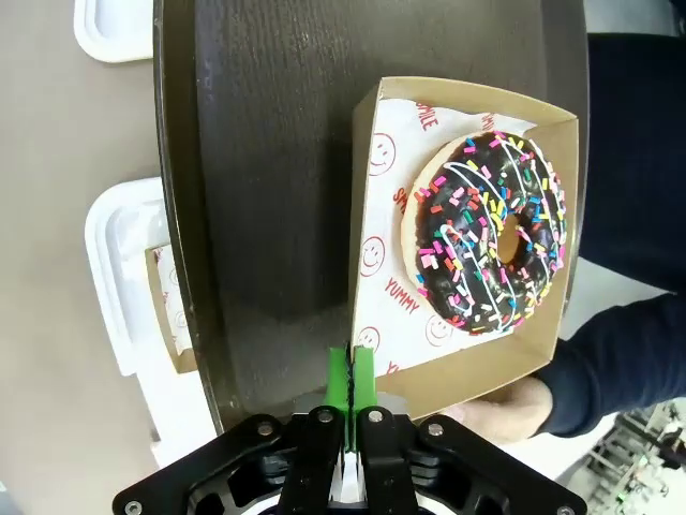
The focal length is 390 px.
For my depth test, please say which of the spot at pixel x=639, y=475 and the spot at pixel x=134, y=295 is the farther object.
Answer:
The spot at pixel x=639, y=475.
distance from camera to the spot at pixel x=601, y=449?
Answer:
Approx. 493.2 centimeters.
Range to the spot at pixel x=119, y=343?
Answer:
Approx. 32.0 centimeters.
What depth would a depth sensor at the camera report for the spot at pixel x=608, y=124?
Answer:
Approx. 38.0 centimeters.
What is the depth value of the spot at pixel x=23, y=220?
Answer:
Approx. 26.9 centimeters.
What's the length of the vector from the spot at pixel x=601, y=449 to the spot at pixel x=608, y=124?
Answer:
Approx. 684.3 centimeters.
